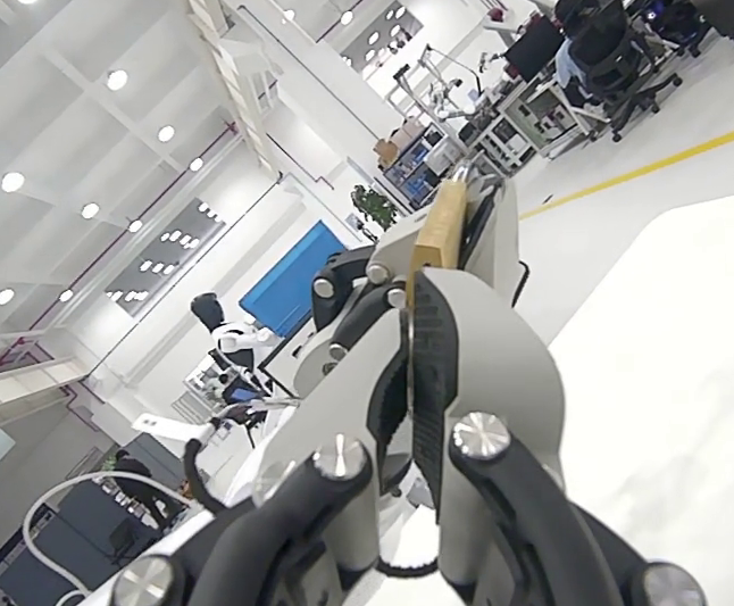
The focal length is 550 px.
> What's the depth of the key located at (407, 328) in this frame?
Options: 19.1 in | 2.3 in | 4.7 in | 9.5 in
4.7 in
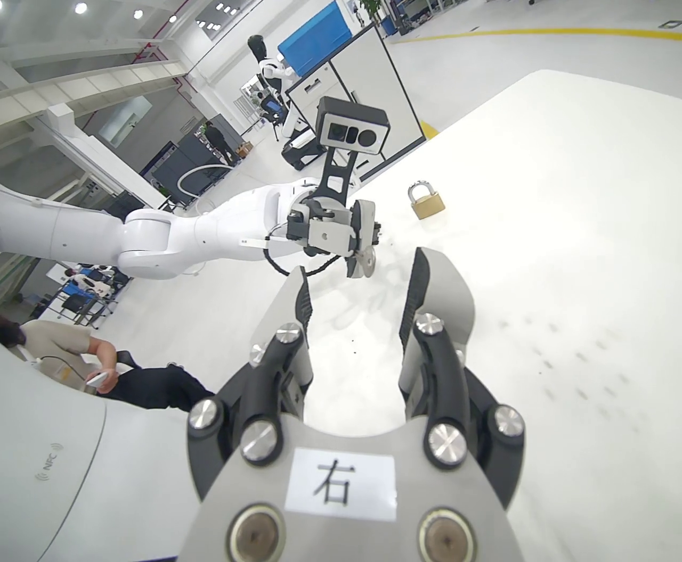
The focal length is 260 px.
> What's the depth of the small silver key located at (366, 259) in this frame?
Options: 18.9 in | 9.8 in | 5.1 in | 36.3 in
9.8 in
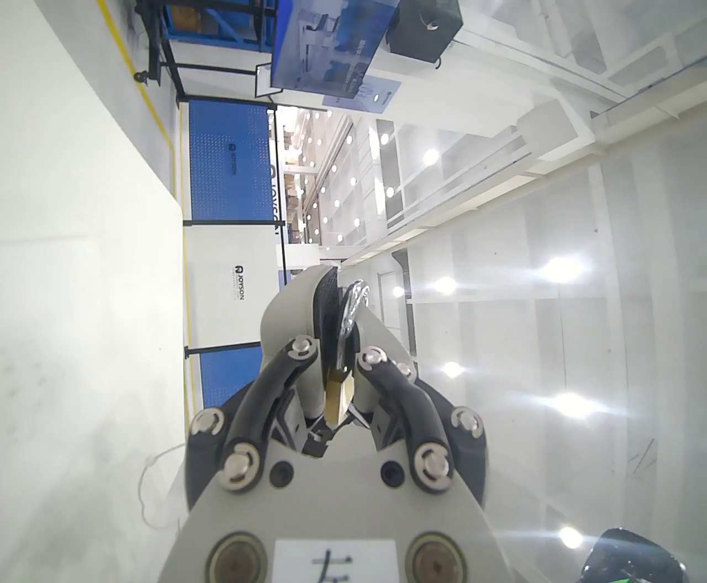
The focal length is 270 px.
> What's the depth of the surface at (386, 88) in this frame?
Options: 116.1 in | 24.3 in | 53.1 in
116.1 in
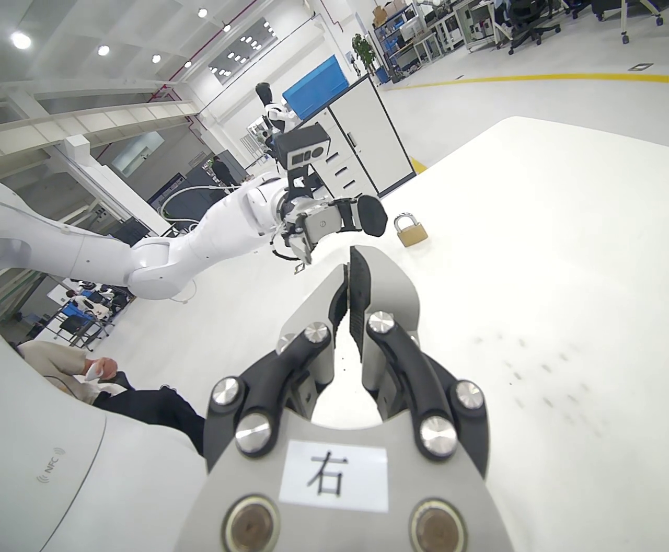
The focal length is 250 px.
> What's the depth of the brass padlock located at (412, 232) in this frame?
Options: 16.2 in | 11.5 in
16.2 in
